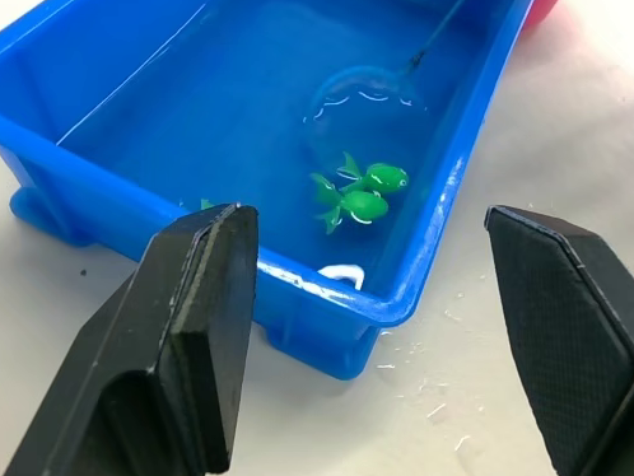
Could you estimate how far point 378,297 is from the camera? 15.8 cm
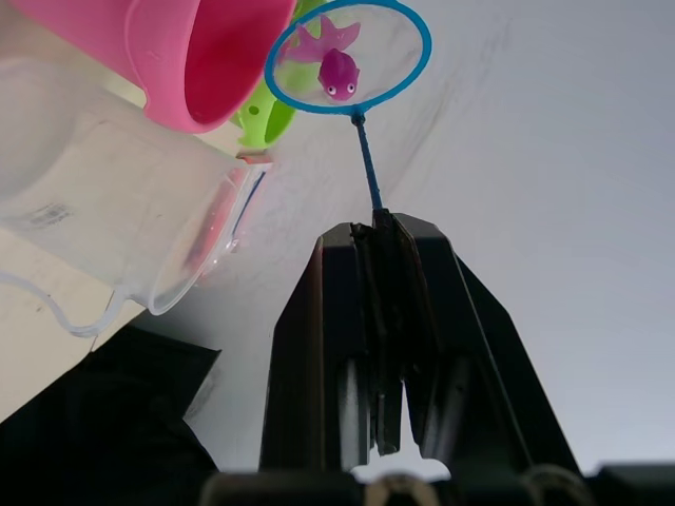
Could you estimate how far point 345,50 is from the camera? 17.5 cm
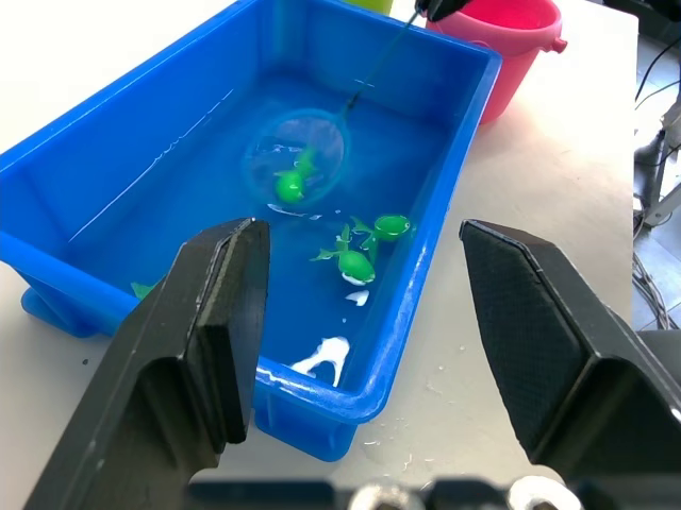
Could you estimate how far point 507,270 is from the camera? 7.4 cm
